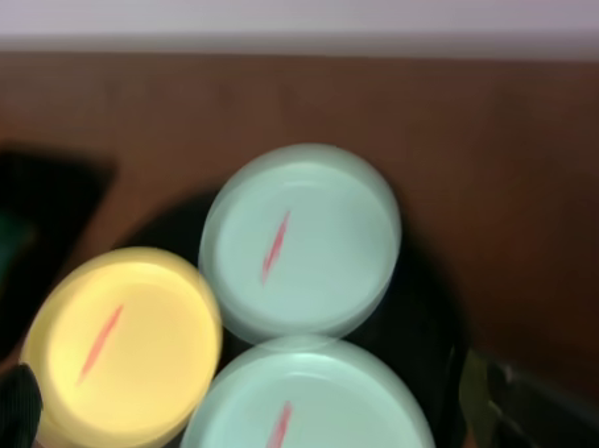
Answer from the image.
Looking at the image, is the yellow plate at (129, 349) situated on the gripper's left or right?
left
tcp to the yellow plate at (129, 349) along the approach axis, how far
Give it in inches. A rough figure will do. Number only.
10
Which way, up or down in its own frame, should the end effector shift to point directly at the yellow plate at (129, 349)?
down
